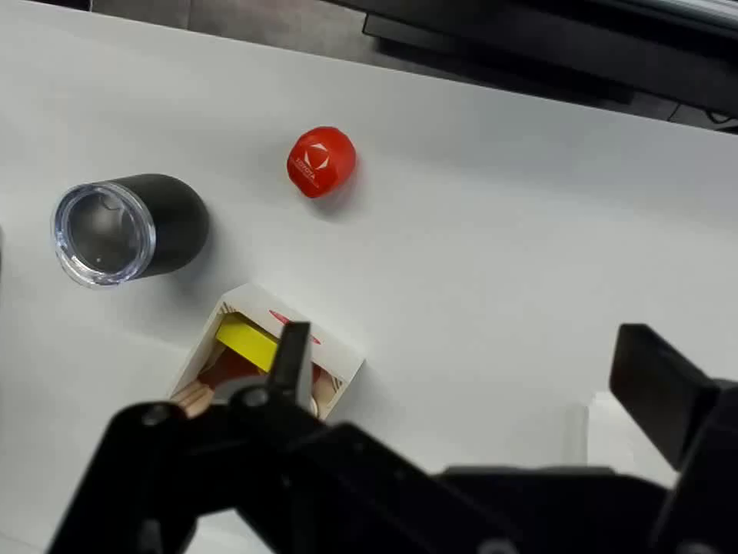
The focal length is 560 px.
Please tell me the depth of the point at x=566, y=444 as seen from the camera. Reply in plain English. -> The point at x=566, y=444 sits 50.6cm from the camera.
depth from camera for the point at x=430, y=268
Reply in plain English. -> The distance from the camera to the point at x=430, y=268 is 49.8cm.
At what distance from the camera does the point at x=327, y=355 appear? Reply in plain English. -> The range from the camera to the point at x=327, y=355 is 48.3cm.
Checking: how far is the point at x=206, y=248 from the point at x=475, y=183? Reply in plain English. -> distance from the point at x=206, y=248 to the point at x=475, y=183 is roughly 25.7cm
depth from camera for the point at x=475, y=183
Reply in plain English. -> The point at x=475, y=183 lies at roughly 47.8cm from the camera.
